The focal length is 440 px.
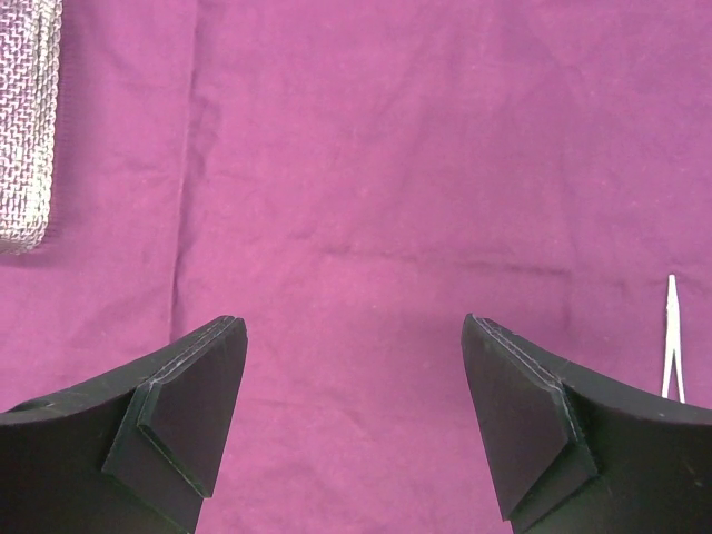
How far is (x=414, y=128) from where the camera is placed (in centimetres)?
31.7

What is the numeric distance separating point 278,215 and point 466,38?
0.186m

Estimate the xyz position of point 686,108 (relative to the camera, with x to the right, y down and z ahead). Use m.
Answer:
(0.233, -0.110, 0.302)

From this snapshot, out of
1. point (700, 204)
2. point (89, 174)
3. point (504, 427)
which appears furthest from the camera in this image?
point (89, 174)

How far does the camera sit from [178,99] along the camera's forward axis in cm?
32.8

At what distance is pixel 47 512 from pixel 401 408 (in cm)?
28.7

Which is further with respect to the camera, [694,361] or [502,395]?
[694,361]

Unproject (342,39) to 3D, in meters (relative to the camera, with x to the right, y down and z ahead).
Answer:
(-0.008, -0.165, 0.318)

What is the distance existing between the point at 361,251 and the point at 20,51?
290 millimetres

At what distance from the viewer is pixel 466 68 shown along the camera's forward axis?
312 mm

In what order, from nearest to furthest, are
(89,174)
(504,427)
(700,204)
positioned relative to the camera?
(504,427)
(700,204)
(89,174)

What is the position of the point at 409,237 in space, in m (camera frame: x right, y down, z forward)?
(0.041, -0.020, 0.320)

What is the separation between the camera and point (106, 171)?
13.17 inches

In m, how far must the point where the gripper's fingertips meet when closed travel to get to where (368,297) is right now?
0.176

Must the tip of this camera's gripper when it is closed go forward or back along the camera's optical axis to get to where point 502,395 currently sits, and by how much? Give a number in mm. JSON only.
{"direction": "back", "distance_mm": 38}

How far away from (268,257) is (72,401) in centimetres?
25.5

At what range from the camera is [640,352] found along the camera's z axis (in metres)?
0.312

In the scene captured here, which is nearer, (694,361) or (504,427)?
(504,427)

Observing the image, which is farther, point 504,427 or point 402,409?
point 402,409

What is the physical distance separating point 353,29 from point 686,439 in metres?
0.332

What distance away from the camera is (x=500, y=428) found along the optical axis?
0.375 ft

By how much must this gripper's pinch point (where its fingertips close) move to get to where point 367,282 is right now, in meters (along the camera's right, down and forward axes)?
(0.013, -0.007, 0.175)

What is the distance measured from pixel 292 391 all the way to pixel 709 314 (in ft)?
1.004

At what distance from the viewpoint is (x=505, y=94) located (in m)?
0.311

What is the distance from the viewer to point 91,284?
13.33 inches

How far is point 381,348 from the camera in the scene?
325 mm

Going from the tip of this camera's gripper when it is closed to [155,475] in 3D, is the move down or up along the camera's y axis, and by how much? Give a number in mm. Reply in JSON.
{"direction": "down", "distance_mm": 23}
